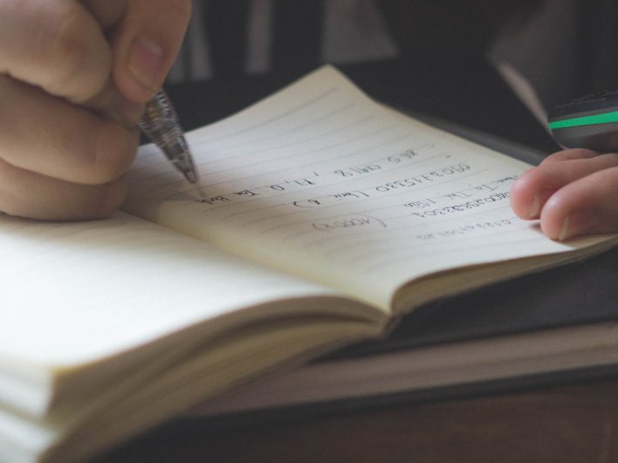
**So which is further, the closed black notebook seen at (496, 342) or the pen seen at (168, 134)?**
the pen

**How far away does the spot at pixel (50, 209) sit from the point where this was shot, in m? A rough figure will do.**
0.38m

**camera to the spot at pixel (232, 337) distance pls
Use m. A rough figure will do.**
0.30m

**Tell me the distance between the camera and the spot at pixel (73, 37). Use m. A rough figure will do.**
0.35m

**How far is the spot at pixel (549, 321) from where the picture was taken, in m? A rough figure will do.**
0.32m

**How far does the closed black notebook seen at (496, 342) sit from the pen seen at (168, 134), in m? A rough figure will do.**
0.14m

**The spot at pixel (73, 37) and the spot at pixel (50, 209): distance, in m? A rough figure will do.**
0.06m

